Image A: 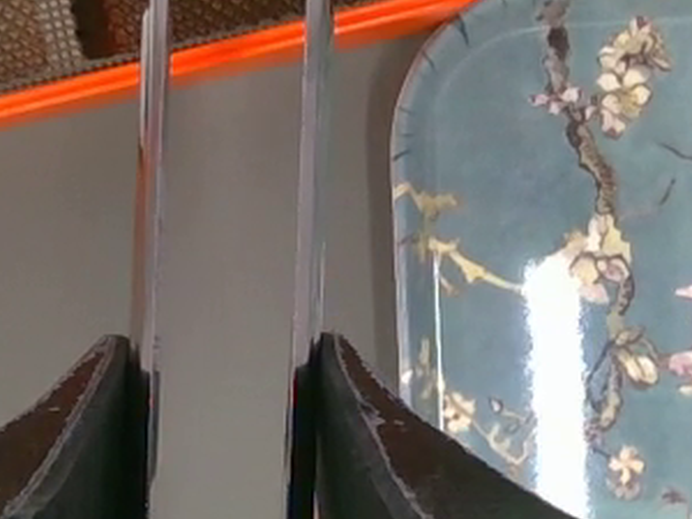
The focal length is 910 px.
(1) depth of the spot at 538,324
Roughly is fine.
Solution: 27 cm
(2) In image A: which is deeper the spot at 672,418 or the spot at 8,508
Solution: the spot at 672,418
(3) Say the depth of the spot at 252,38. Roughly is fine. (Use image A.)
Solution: 20 cm
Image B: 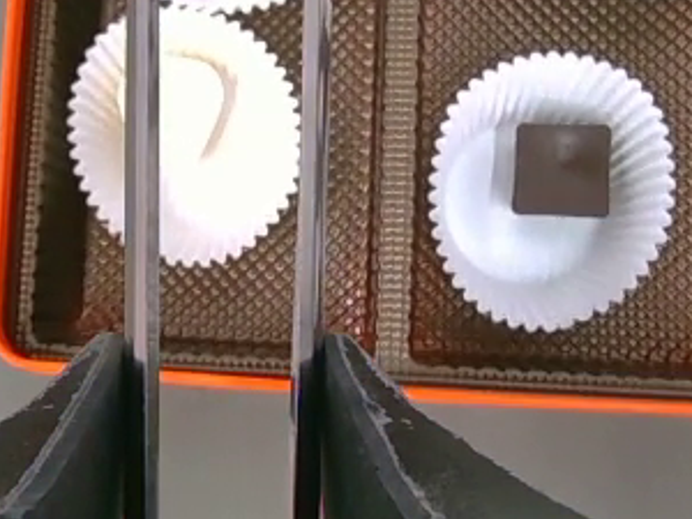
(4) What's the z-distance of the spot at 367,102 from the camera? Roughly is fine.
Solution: 27 cm
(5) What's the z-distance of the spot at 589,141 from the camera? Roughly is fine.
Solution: 26 cm
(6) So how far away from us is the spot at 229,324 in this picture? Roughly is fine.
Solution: 27 cm
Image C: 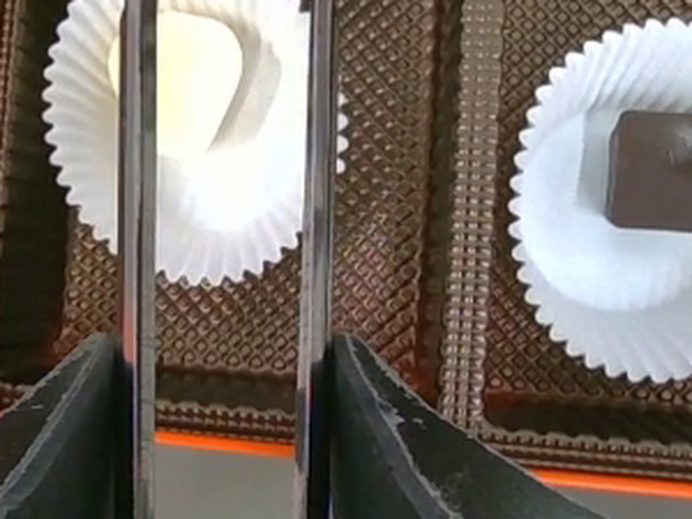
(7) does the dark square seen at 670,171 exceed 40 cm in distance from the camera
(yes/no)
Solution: no
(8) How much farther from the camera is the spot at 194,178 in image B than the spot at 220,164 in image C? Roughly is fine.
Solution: 6 cm
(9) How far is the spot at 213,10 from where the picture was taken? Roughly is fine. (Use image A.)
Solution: 25 cm
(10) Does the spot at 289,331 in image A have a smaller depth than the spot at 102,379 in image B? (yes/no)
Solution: no
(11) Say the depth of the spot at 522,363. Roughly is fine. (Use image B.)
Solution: 27 cm
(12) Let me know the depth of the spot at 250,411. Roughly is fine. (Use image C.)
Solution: 18 cm
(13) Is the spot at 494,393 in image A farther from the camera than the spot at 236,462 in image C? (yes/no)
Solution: yes
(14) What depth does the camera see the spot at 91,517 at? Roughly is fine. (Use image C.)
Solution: 10 cm
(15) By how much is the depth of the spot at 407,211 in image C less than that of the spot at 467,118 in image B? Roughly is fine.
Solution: 4 cm
